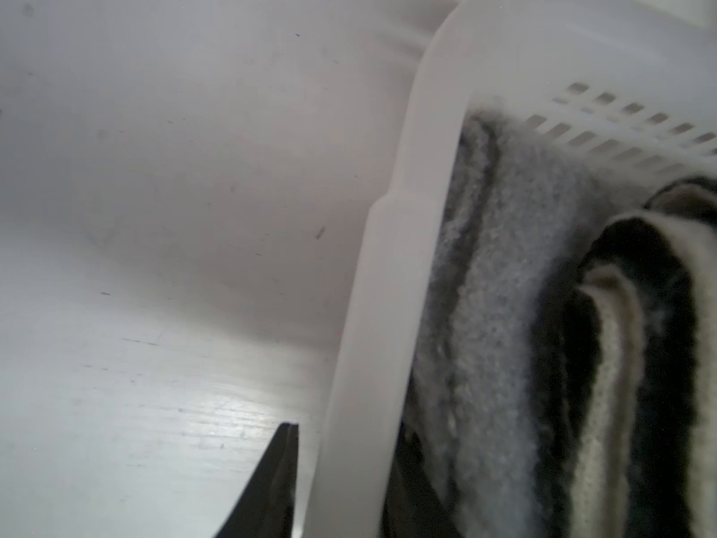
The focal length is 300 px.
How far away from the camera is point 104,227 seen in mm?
139

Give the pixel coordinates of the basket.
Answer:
(378, 326)

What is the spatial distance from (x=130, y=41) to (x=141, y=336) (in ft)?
0.447

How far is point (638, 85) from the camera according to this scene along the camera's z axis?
99 millimetres

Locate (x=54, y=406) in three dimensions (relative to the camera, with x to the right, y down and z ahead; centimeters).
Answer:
(-14.7, 6.2, 13.6)

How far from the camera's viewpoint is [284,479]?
0.074 meters

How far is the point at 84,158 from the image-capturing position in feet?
0.444

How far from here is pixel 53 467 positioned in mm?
138

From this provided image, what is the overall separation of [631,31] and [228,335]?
0.187m

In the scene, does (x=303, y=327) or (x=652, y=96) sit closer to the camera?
(x=652, y=96)

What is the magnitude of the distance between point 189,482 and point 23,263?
0.129 metres

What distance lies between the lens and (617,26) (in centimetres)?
8.8

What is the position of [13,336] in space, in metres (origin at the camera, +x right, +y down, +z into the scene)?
(-0.162, 0.030, 0.131)

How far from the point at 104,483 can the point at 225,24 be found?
0.227 m

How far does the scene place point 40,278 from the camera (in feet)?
0.434

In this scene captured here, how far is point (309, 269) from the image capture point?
165mm

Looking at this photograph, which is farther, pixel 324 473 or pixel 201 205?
pixel 201 205

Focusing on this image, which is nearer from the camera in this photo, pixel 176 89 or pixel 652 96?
pixel 652 96
